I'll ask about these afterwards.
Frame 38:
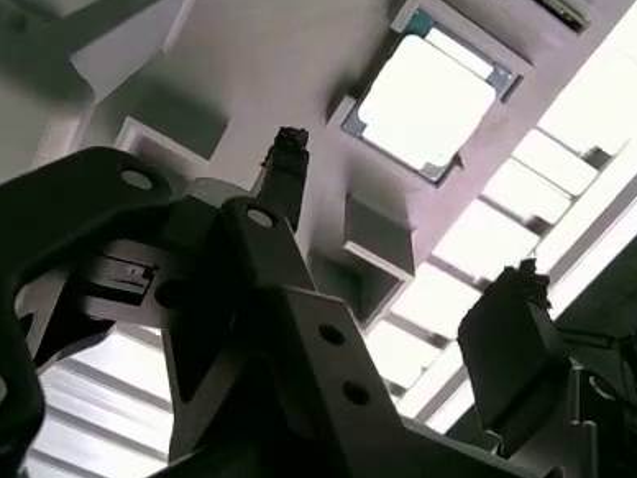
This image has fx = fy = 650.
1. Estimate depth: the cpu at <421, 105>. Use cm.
about 25.5 cm
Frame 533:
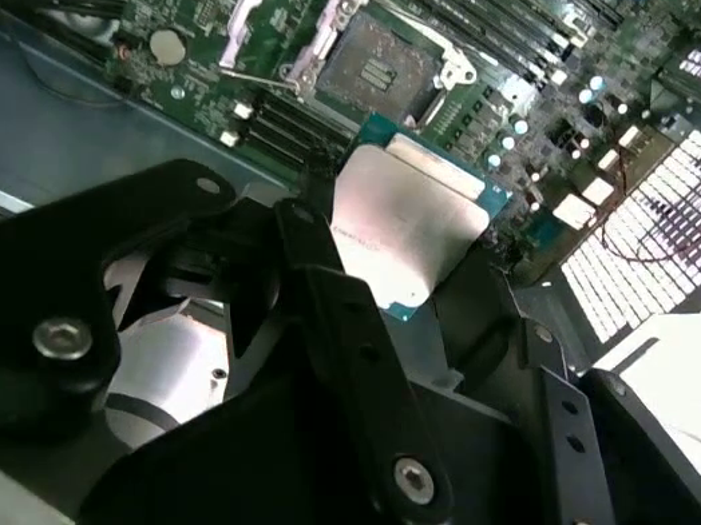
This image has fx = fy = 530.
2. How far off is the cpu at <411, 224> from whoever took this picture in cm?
about 14.3 cm
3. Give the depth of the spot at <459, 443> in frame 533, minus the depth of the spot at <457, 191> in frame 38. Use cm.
-20.8 cm
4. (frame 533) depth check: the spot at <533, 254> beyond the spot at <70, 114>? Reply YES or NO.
YES
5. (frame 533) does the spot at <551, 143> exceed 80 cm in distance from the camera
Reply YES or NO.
NO
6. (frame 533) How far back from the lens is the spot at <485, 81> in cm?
about 31.8 cm
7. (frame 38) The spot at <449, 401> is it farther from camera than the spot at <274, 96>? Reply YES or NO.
YES
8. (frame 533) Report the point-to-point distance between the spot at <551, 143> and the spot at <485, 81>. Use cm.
about 6.2 cm
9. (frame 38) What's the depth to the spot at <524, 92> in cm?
about 25.4 cm
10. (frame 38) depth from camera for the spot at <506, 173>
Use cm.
about 29.0 cm
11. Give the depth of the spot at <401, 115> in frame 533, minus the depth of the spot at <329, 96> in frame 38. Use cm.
5.9 cm
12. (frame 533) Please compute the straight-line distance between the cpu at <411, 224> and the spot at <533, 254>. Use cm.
about 25.4 cm
